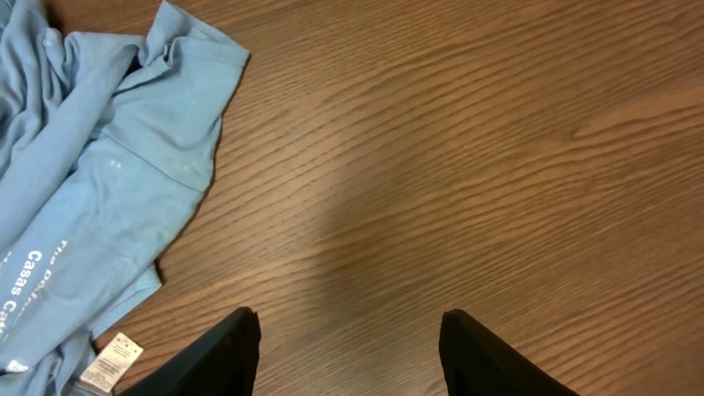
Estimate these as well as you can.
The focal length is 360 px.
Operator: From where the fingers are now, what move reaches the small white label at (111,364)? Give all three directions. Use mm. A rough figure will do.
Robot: 209 mm to the left, 192 mm down, 148 mm forward
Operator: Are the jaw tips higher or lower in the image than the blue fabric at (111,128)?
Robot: lower
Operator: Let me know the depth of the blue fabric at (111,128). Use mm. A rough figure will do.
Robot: 300 mm
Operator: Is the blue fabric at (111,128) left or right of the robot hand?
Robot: left
